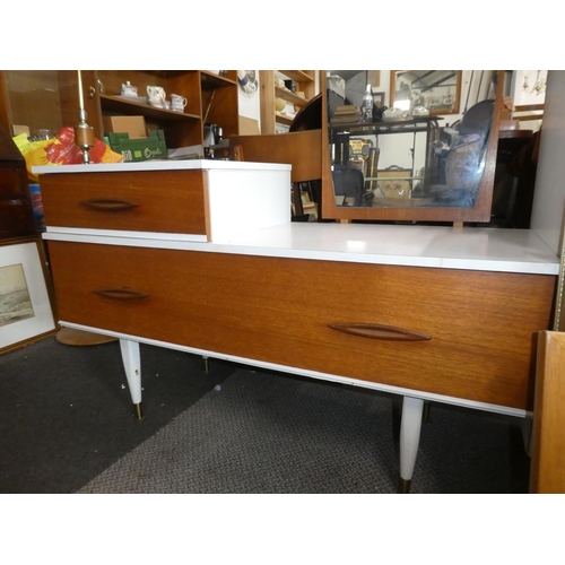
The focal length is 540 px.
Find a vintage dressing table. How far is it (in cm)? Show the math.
Location: (296, 287)
Edge pixels: (48, 228), (531, 341)
Apparent size = sqrt((531 - 48)**2 + (341 - 228)**2) = 496 px
Real size ~ 113.8 cm
Depth = focal length * real size / apparent size = 540 * 113.8 / 496 = 123.9 cm
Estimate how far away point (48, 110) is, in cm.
264.9
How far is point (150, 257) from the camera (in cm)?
138.1
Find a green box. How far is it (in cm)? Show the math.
Location: (139, 146)
Edge pixels: (110, 145), (166, 147)
Apparent size = sqrt((166 - 110)**2 + (147 - 145)**2) = 56 px
Real size ~ 28.5 cm
Depth = focal length * real size / apparent size = 540 * 28.5 / 56 = 274.8 cm
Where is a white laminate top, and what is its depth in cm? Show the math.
Location: (364, 245)
Edge pixels: (43, 236), (558, 259)
Apparent size = sqrt((558 - 43)**2 + (259 - 236)**2) = 516 px
Real size ~ 114.2 cm
Depth = focal length * real size / apparent size = 540 * 114.2 / 516 = 119.5 cm
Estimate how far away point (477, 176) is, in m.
1.481
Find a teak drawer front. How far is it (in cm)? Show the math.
Location: (306, 313)
Edge pixels: (55, 279), (530, 340)
Apparent size = sqrt((530 - 55)**2 + (340 - 279)**2) = 479 px
Real size ~ 103.7 cm
Depth = focal length * real size / apparent size = 540 * 103.7 / 479 = 116.9 cm
